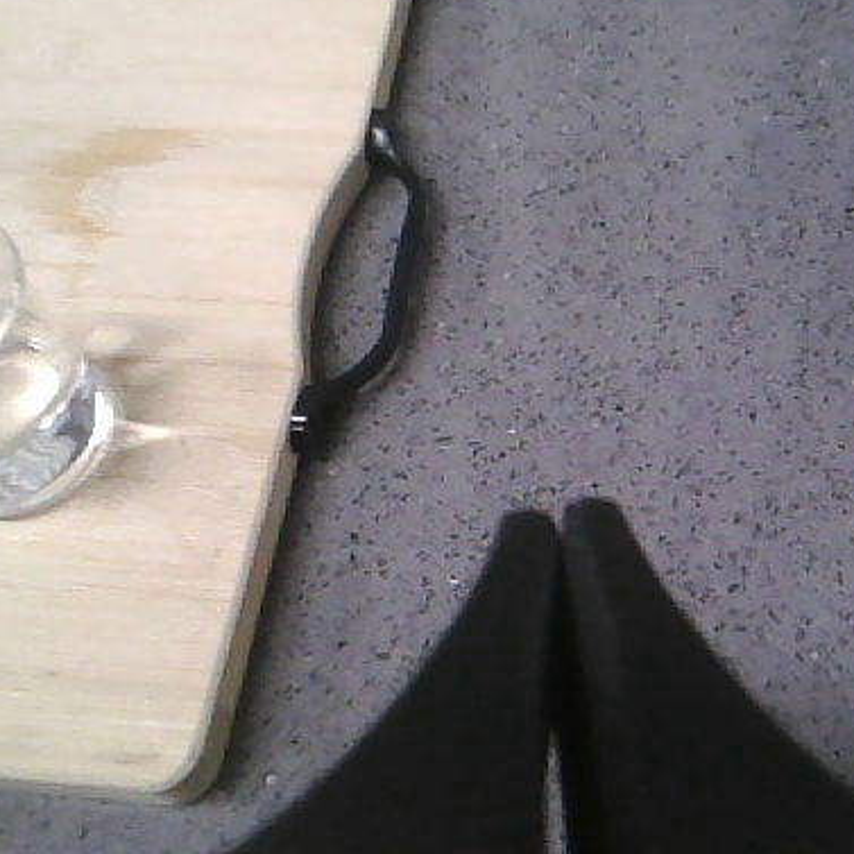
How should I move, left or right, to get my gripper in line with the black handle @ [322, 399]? It's left for the black handle @ [322, 399].
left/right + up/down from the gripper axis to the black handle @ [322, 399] It's 6.1 cm left and 5.5 cm down in the gripper's frame.
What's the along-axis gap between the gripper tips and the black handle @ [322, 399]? 15.6 cm along the approach axis.
